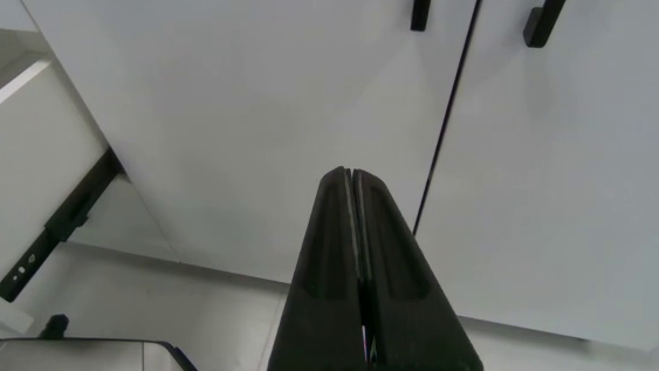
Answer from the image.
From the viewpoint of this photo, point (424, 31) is 26.6 cm away.
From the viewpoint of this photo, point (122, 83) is 38.1 cm away.
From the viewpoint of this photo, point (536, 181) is 38.2 cm away.
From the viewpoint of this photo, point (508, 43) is 28.3 cm away.
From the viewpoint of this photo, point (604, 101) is 30.3 cm away.
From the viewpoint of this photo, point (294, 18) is 29.5 cm away.
